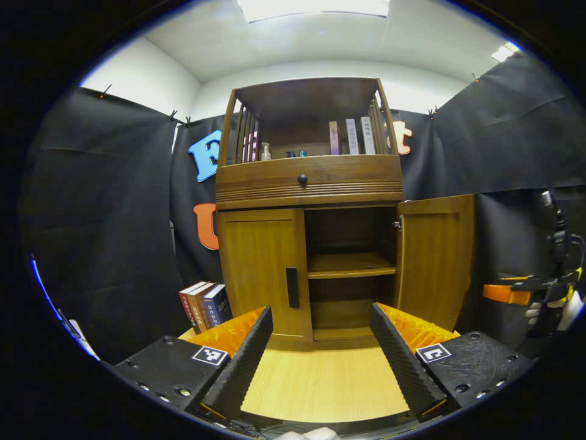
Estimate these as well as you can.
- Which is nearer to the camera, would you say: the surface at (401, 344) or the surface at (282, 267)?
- The surface at (401, 344).
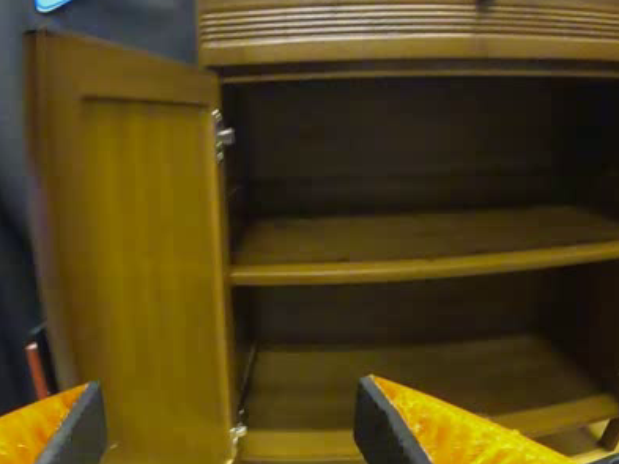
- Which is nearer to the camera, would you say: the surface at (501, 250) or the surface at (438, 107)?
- The surface at (501, 250).
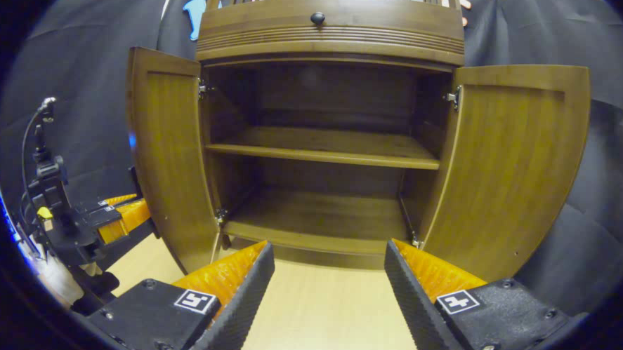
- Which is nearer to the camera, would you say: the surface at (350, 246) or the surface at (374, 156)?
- The surface at (374, 156).
